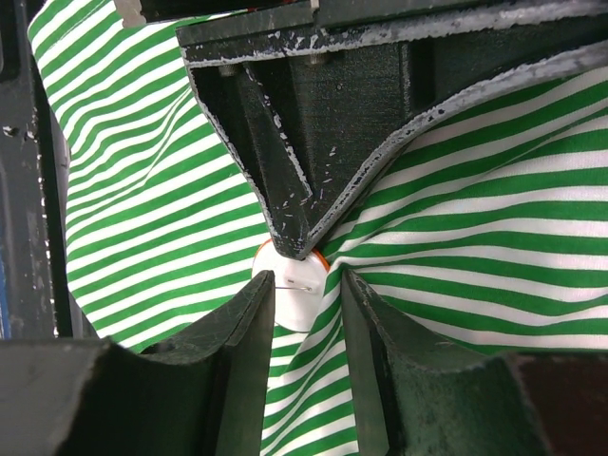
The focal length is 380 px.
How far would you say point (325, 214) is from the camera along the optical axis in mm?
121

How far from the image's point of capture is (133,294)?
19.2 centimetres

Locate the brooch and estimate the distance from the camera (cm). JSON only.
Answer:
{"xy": [296, 294], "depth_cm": 15.3}

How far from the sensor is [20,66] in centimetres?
23.6

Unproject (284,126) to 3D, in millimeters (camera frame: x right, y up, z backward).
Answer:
(-8, 31, -110)

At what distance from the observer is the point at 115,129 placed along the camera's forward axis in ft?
0.647

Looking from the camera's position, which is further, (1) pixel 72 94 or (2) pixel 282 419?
(1) pixel 72 94

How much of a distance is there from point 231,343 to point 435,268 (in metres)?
0.080

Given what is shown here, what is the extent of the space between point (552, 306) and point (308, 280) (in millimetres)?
84

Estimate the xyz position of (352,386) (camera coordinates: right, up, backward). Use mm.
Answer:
(13, -46, -114)

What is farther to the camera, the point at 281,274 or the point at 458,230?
the point at 281,274

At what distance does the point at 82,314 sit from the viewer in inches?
9.37

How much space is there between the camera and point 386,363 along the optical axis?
0.066 m

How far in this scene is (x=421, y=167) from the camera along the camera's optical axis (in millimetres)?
128

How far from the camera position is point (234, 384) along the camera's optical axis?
0.232 feet

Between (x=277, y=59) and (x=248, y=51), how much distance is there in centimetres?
1.1

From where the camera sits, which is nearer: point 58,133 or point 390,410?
point 390,410
